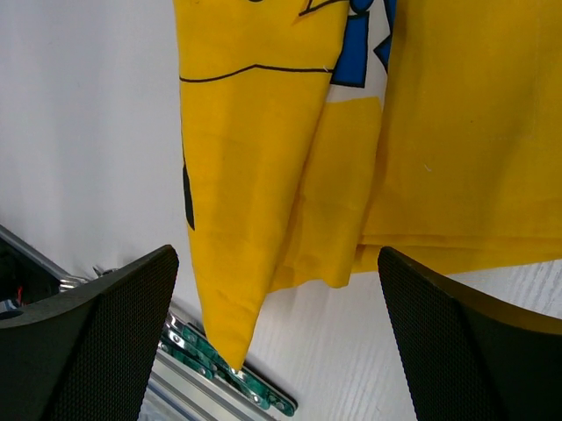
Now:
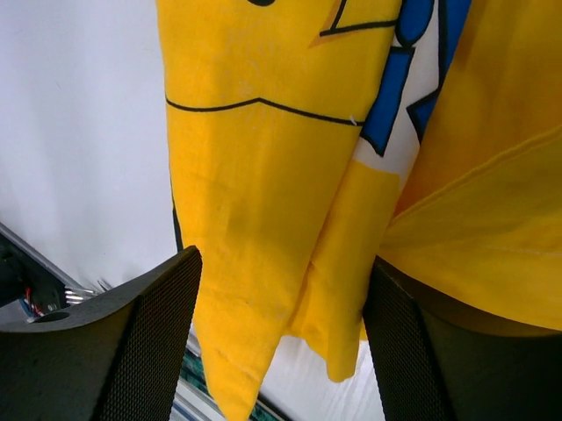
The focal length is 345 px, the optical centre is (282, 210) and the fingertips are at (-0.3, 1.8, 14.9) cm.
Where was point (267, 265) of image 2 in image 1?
[261, 199]
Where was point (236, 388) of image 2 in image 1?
[235, 325]
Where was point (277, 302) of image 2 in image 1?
[271, 232]
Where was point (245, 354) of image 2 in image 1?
[243, 289]
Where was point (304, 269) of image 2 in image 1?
[292, 197]
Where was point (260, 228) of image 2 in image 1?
[255, 168]
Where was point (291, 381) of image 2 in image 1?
[280, 342]
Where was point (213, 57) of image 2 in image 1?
[220, 41]
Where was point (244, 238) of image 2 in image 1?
[242, 180]
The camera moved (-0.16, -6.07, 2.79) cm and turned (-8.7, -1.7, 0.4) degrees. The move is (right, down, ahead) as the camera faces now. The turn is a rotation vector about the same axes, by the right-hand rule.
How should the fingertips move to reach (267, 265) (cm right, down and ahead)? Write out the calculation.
Same point in image 1: (261, 199)
Lens distortion: small
Without the rotation = (261, 199) rotated by (8.7, 1.7, -0.4) degrees = (271, 146)
Disparity in y = 146 - 265 = -119 px
Pixels from centre = 146 - 210 = -64 px
Depth = (focal length × move down - pixels from centre × move ahead) / disparity = (345 × (-6.07) - (-64) × 2.79) / (-119) = (-2094.15 - (-178.56)) / (-119) = -1915.59 / (-119) = 16.1 cm
Right of the camera = (x - centre x) × depth / focal length = (267 - 282) × 16.1 / 345 = -0.7 cm
Down from the camera = (y - centre y) × depth / focal length = (265 - 210) × 16.1 / 345 = 2.6 cm
From the fingertips = (right, down, depth) - fingertips = (-0.7, 2.6, 16.1) - (-0.3, 1.8, 14.9) = (-0.4, 0.8, 1.2) cm
Is that point where the fingertips would close? maybe
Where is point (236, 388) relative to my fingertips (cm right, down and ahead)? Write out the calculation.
Same point in image 1: (235, 325)
Lens distortion: small
Without the rotation = (235, 325) rotated by (8.7, 1.7, -0.4) degrees = (248, 269)
Disparity in y = 269 - 388 = -119 px
Pixels from centre = 269 - 210 = 59 px
Depth = (focal length × move down - pixels from centre × move ahead) / disparity = (345 × (-6.07) - 59 × 2.79) / (-119) = (-2094.15 - 164.61) / (-119) = -2258.76 / (-119) = 19.0 cm
Right of the camera ≈ -2.5 cm
Down from the camera ≈ 10.0 cm
From the fingertips = (right, down, depth) - fingertips = (-2.5, 10.0, 19.0) - (-0.3, 1.8, 14.9) = (-2.2, 8.2, 4.1) cm
Is that point where the fingertips would close? no
